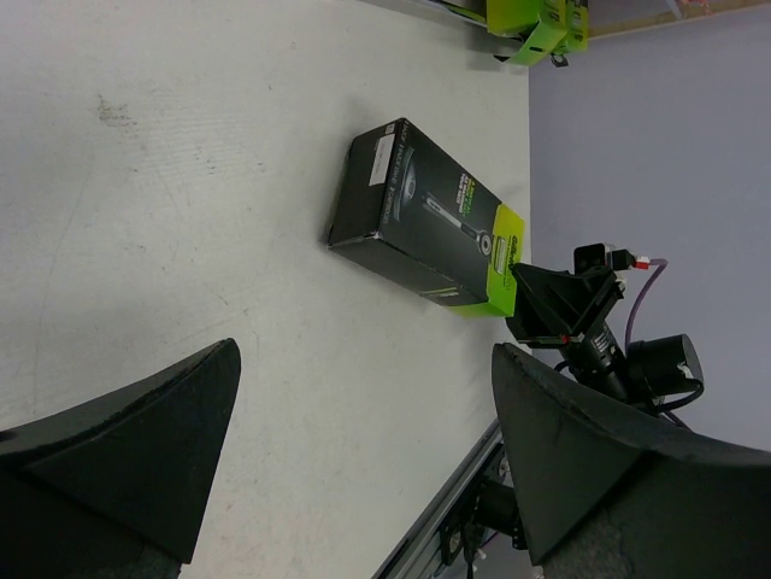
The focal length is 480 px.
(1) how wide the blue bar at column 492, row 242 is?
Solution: I can't answer that: there isn't a blue bar in the photo.
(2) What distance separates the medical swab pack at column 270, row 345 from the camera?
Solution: I can't find the medical swab pack in this picture.
(3) Where in the image do you see any pack, and how far from the camera (in inches)?
Solution: column 422, row 224, 13.7 inches
